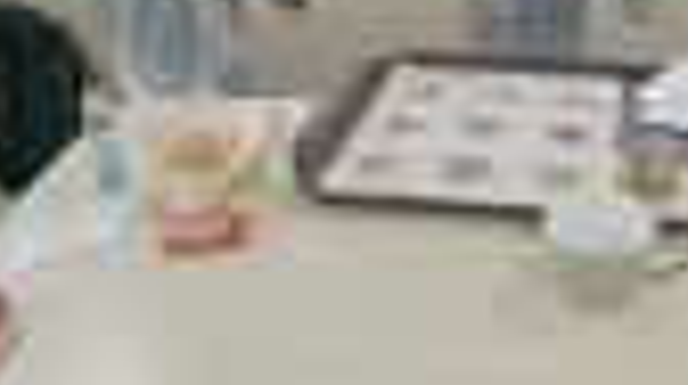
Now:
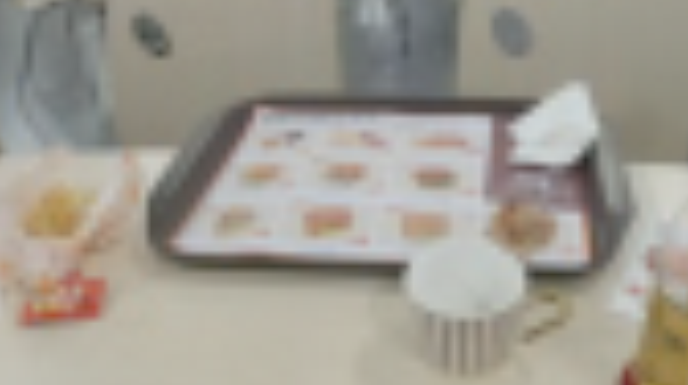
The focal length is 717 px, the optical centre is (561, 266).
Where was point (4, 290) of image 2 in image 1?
[144, 221]
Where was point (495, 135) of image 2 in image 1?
[624, 97]
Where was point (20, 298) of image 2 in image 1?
[161, 229]
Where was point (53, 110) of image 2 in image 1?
[167, 66]
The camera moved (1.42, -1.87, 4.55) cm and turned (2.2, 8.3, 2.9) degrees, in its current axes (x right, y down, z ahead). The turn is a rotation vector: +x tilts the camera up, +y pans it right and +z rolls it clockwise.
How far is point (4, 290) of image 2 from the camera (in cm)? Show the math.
Match in image 1: (144, 221)
Lens distortion: too large to triangulate
Estimated depth ≈ 47.1 cm
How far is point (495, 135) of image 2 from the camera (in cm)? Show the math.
Match in image 1: (624, 97)
Lens distortion: small
Corrected for the turn = (624, 97) rotated by (-2.2, -8.3, -2.9) degrees = (512, 126)
Parallax in x = 512 − 495 = 17 px
Pixels from centre = 512 − 561 = -49 px
Depth = (focal length × move right − pixels from centre × move ahead) / parallax = (717 × 1.42 − (-49) × 4.55) / 17 = (1018.14 − (-222.95)) / 17 = 1241.09 / 17 = 73.0 cm
